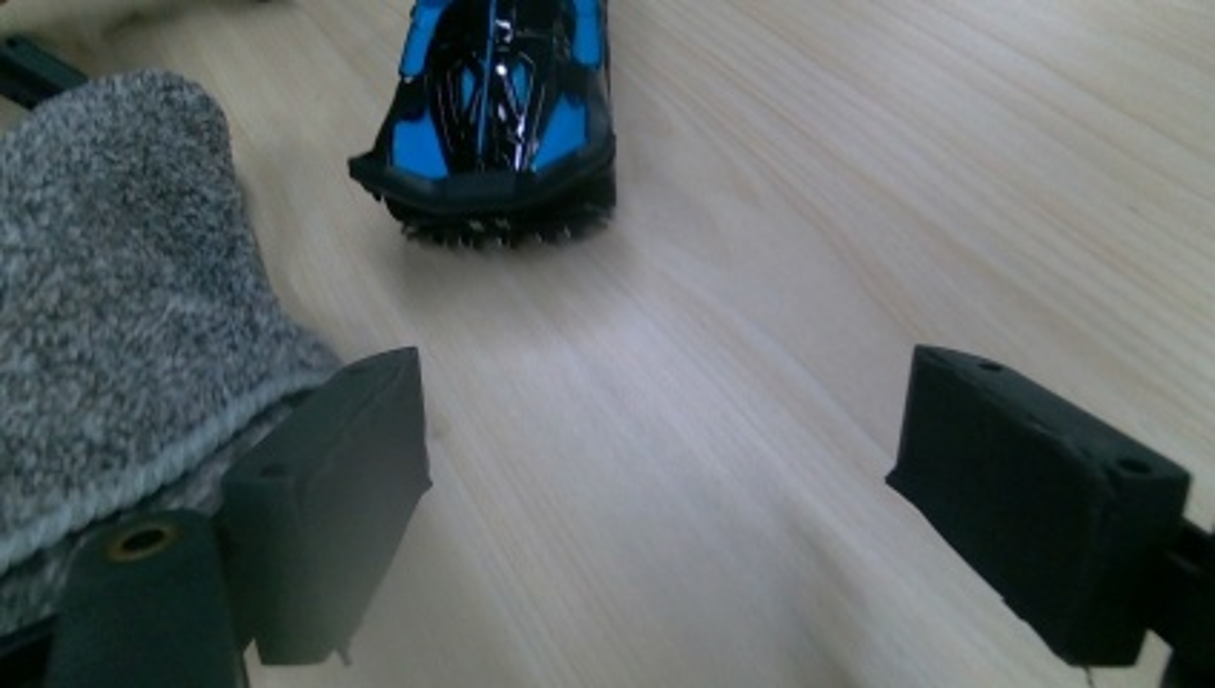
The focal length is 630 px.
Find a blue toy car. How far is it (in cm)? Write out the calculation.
Location: (488, 167)
Opposite edges: (385, 123), (611, 123)
Size in the image = 611 − 385 = 226 px
Real size ≈ 6.2 cm
Depth = focal length × real size / size in the image = 630 × 6.2 / 226 = 17.3 cm
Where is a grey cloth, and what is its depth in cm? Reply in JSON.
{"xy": [159, 356], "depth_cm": 13.5}
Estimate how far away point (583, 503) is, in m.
0.141
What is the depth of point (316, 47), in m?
0.244
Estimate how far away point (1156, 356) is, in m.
0.147
